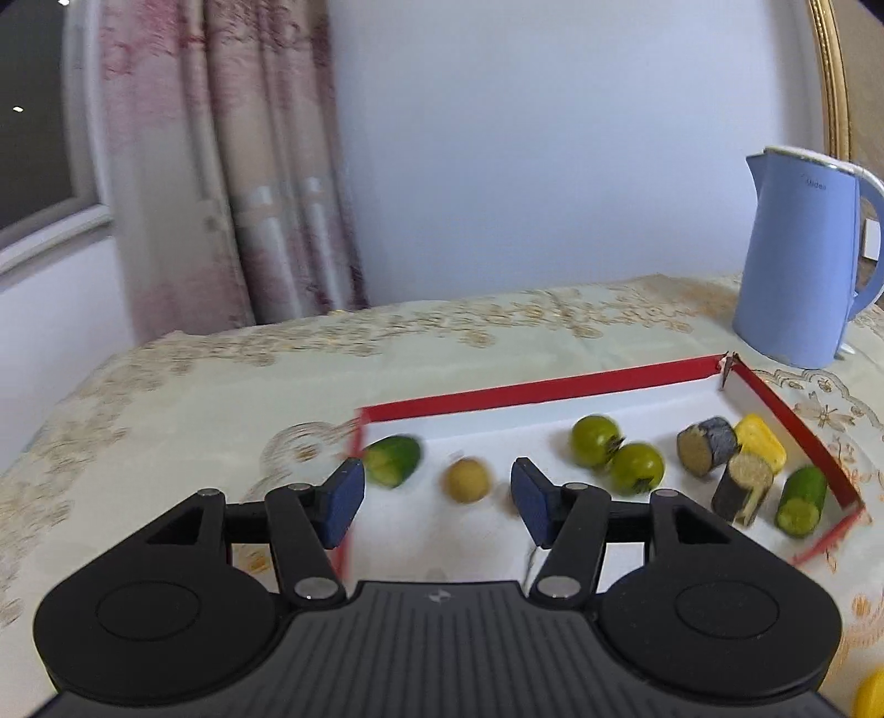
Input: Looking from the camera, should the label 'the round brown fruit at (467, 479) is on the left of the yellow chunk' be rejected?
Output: no
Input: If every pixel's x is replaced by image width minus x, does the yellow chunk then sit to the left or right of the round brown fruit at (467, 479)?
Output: left
